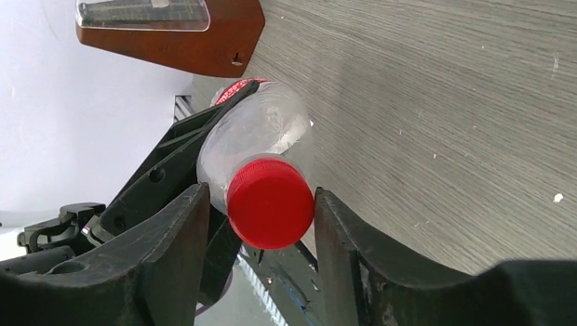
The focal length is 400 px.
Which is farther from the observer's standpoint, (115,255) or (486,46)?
(486,46)

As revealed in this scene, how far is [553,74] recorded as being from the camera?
215 mm

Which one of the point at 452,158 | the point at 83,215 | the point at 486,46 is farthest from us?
the point at 83,215

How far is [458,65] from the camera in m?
0.261

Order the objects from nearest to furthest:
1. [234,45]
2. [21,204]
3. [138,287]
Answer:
[138,287] → [234,45] → [21,204]

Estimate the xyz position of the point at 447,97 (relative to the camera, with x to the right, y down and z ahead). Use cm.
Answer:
(10.5, -4.4, 27.1)

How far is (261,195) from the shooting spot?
0.138 m

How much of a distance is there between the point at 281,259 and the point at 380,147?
22.5 centimetres

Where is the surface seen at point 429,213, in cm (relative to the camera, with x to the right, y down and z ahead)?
(10.1, 3.6, 29.6)

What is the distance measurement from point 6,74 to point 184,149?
570 millimetres

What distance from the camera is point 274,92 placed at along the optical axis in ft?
0.736

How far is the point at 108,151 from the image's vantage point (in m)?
0.771

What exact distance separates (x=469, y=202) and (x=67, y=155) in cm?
71.0

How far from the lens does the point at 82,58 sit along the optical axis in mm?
660

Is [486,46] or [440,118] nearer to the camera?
[486,46]

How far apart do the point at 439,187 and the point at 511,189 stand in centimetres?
5.0

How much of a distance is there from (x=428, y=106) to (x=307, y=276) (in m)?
0.242

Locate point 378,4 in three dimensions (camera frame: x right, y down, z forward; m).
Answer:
(0.070, -0.125, 0.313)

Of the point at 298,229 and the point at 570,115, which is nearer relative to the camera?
the point at 298,229

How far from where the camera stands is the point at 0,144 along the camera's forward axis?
2.180 feet

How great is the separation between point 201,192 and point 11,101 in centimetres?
67.8

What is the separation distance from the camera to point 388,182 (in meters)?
0.327

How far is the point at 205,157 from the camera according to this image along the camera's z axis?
21.3 cm
